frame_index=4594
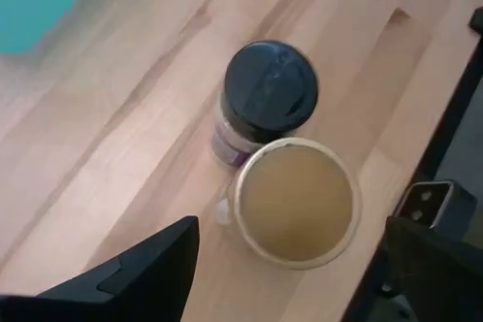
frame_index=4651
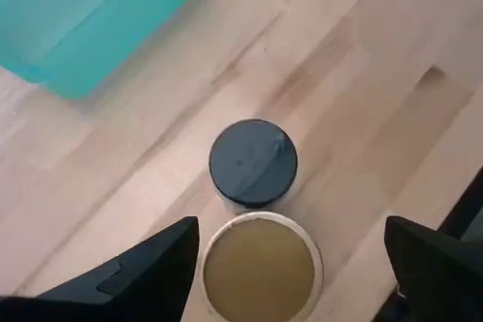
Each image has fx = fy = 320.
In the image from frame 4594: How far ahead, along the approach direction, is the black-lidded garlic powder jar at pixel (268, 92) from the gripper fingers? 4.9 centimetres
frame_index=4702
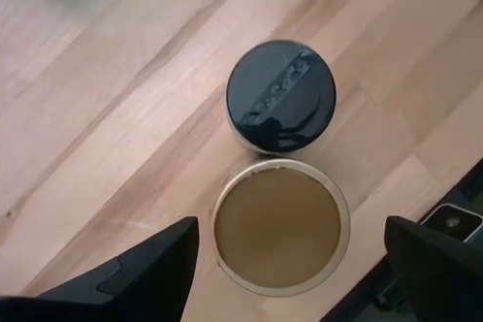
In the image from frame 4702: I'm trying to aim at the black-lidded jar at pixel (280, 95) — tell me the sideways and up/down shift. left: 0.2 centimetres and up: 4.3 centimetres
